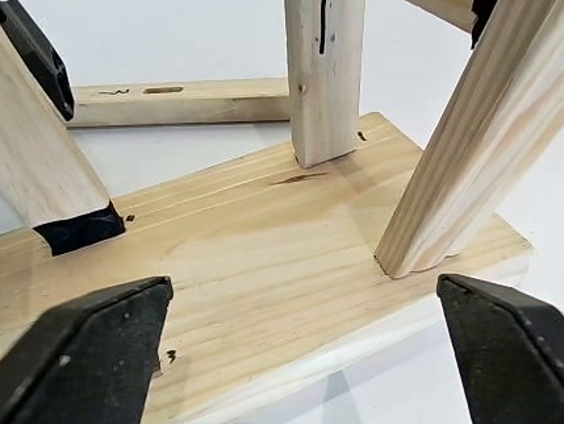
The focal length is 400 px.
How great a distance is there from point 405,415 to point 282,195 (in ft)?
0.416

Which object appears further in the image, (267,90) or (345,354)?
(267,90)

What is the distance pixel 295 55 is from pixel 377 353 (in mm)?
151

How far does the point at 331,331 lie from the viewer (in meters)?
0.159

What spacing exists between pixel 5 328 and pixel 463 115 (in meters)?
0.198

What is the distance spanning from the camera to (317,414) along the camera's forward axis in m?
0.159

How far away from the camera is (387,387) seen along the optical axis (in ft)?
0.541

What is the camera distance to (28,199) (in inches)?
7.22

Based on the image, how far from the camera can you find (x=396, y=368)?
0.171 m

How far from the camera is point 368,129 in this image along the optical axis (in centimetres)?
26.5

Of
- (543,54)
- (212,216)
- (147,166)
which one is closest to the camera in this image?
(543,54)

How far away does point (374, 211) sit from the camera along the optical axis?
0.208m

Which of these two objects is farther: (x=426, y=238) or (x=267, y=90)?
(x=267, y=90)

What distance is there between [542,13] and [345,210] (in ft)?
0.430

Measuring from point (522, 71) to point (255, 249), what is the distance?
5.16 inches

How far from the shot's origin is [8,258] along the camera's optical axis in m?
0.207

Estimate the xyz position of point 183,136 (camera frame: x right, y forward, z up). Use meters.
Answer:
(-0.077, 0.325, 0.058)

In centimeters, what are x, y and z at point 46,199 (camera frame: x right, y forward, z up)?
(-10.7, 18.7, 0.5)

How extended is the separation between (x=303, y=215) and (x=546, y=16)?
137 mm

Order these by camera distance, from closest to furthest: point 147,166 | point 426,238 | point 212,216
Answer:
point 426,238 < point 212,216 < point 147,166

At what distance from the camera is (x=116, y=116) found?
0.337 meters

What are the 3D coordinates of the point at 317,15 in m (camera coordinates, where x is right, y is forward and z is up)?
(0.016, 0.197, 0.089)

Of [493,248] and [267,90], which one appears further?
[267,90]
